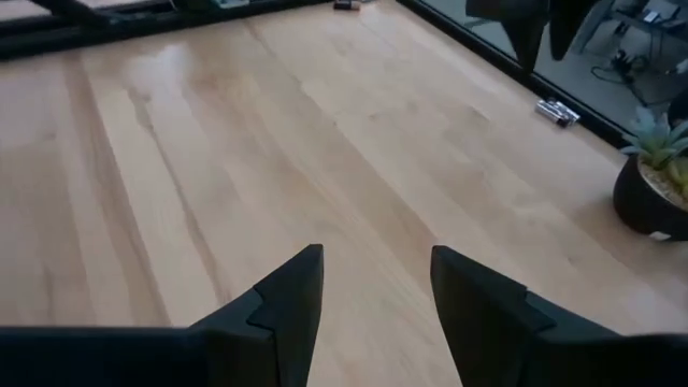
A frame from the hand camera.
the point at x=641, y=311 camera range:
30.3 cm
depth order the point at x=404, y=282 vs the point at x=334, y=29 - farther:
the point at x=334, y=29
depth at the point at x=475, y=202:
36.7 cm
